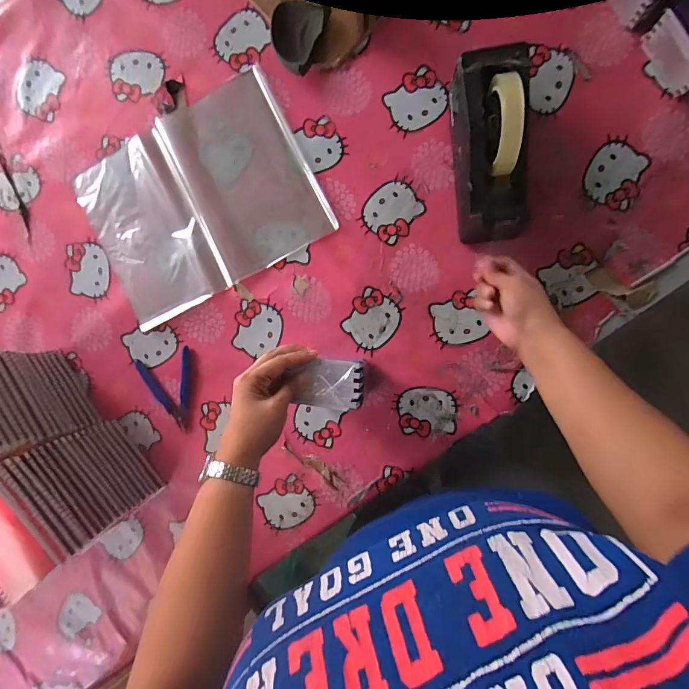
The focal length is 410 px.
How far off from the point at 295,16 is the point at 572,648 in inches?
26.81

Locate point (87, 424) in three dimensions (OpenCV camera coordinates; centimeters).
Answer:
(-37.3, 11.6, 59.4)

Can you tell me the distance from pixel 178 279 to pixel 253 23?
0.37 m

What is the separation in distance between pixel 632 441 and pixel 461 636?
0.25 metres

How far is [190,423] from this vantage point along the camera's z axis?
24.32 inches

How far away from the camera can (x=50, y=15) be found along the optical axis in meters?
0.59

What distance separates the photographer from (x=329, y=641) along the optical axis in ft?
0.77

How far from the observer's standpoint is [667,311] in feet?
4.26

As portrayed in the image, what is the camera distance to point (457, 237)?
0.56m

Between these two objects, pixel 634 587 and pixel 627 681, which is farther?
pixel 634 587

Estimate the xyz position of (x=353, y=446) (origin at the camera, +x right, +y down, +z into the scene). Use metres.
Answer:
(0.013, 0.148, 0.598)

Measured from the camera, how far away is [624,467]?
1.176 ft

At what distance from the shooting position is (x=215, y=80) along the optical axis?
1.894ft

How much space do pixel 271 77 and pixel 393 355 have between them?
0.42 metres

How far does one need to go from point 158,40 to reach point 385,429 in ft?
2.10

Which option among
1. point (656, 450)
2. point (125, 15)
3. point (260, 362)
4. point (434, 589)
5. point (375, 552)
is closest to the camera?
point (434, 589)

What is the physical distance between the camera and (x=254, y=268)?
0.59 metres

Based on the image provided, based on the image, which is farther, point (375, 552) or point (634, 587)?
point (375, 552)

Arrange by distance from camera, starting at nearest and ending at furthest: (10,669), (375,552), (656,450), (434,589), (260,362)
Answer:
1. (434,589)
2. (375,552)
3. (656,450)
4. (260,362)
5. (10,669)

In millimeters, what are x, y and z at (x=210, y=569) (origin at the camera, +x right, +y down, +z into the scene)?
(-126, 213, 387)

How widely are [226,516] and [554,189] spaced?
1.846 feet

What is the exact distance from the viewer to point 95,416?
611mm
